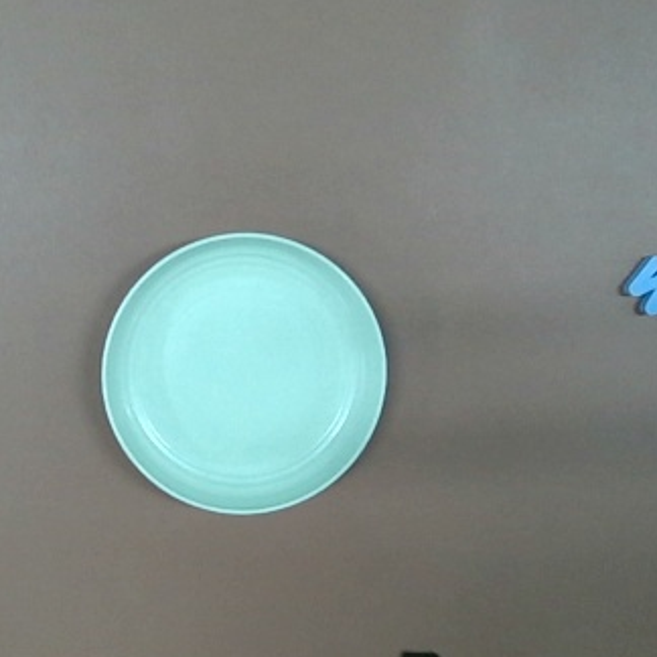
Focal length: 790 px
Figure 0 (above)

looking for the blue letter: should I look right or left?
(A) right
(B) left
A

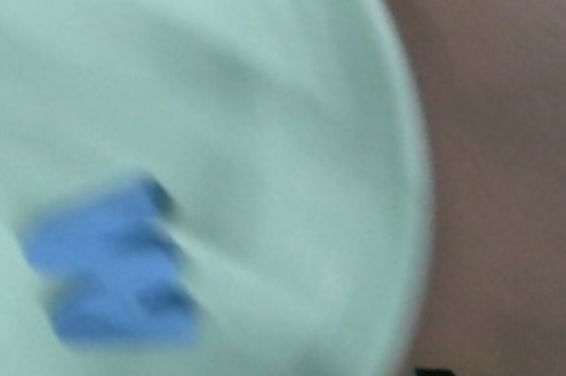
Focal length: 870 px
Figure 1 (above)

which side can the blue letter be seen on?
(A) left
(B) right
A

